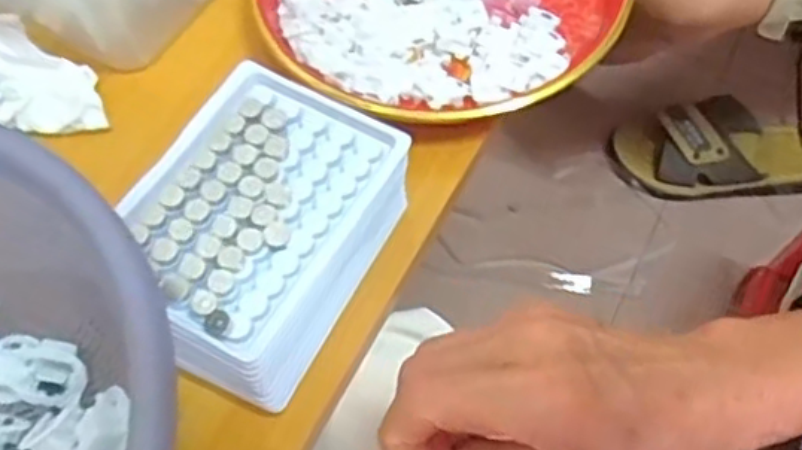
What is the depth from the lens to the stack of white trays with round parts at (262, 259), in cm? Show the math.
Edges: (345, 105), (182, 371)
Actual span across the view ≈ 15.0 cm
Apparent span = √((345 − 182)² + (371 − 105)²) = 312 px
Focal length ≈ 870 px
Depth = focal length × actual span / apparent span = 870 × 15.0 / 312 = 41.8 cm
